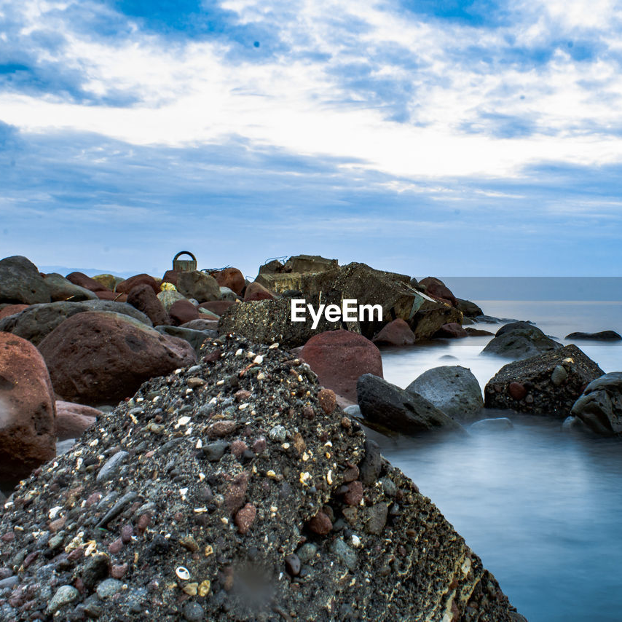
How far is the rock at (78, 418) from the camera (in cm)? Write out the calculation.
Opposite edges: (55, 414), (102, 414)
Real size ~ 31.6 cm
Size in the image = 102 - 55 = 47 px
Focal length ~ 690 px
Depth = focal length * real size / size in the image = 690 * 31.6 / 47 = 463.9 cm
